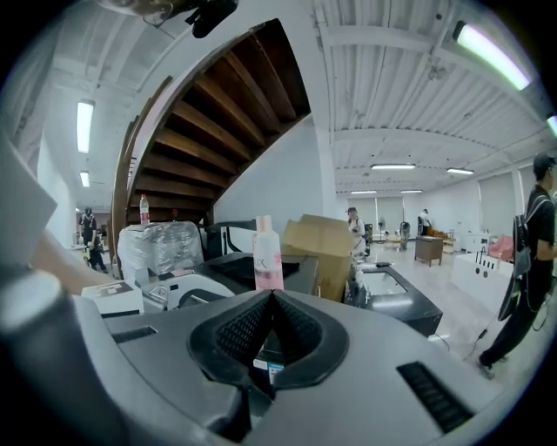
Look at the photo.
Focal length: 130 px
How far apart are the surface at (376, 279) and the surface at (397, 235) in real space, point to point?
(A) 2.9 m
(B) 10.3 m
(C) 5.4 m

C

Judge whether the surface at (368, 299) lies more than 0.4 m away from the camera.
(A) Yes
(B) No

A

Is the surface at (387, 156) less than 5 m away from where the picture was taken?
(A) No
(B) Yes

B

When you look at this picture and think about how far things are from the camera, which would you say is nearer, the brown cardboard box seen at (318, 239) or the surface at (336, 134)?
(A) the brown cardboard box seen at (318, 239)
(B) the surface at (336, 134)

A

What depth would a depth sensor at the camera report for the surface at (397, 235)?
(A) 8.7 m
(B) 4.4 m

B

